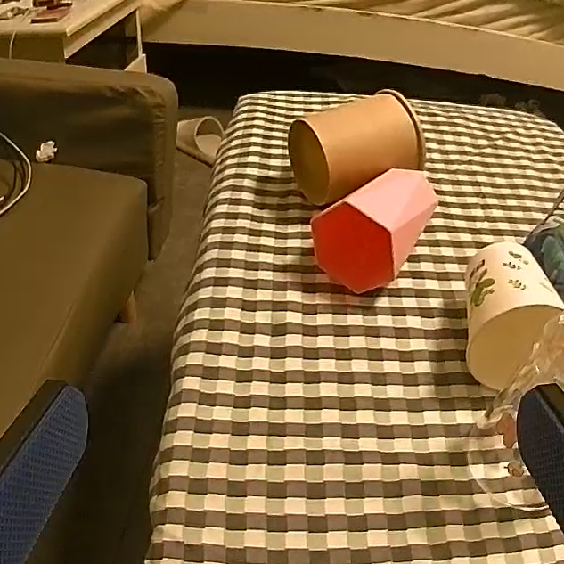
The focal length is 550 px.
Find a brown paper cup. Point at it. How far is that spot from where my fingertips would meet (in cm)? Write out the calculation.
Where the fingertips would meet: pixel (299, 377), depth: about 13.1 cm
Brown paper cup: pixel (343, 144), depth: about 41.5 cm
Ahead = object depth - fingertip depth = 41.5 - 13.1 = 28.4 cm
Right of the fingertips: about 3.3 cm
Down from the fingertips: about -10.3 cm
Distance = sqrt(ahead^2 + right^2 + down^2) = sqrt(28.4^2 + 3.3^2 + (-10.3)^2) = 30.4 cm
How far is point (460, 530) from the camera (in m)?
0.244
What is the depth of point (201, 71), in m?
1.791
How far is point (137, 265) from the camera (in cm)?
88.0
